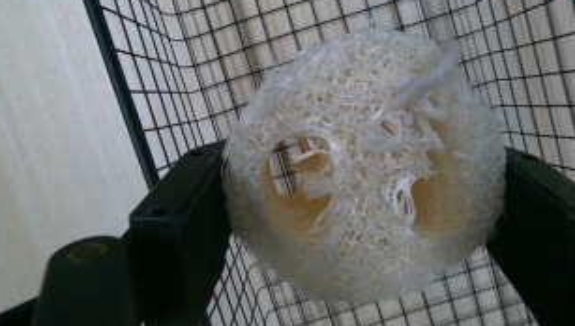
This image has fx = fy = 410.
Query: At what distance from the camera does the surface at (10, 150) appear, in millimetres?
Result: about 213 millimetres
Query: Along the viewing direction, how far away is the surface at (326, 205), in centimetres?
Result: about 8.5 centimetres
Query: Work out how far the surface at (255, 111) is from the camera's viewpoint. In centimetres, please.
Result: about 8.3 centimetres
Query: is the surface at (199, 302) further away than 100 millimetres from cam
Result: nope
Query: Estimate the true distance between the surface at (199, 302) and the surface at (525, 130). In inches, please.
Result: about 7.5 inches
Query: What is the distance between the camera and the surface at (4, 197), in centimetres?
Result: about 21.7 centimetres
